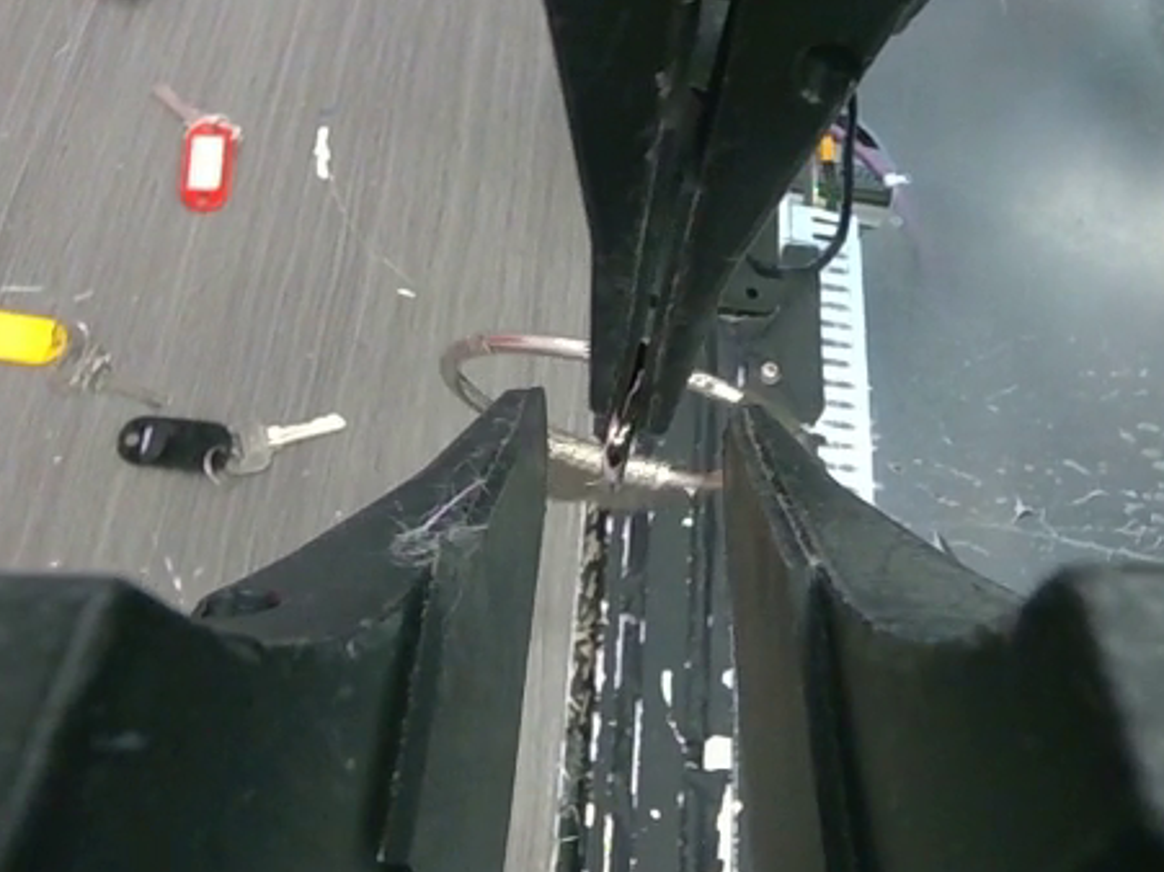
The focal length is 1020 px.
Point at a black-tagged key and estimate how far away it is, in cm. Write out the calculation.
Location: (166, 442)
Endpoints: (120, 437), (233, 450)
Span in the image = sqrt((233 - 120)^2 + (450 - 437)^2) = 114 px
Actual span: about 4.9 cm
Distance from the camera = focal length * actual span / span in the image = 1020 * 4.9 / 114 = 43.8 cm
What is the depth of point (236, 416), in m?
0.447
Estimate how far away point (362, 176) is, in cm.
51.5
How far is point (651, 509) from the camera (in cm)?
46.3
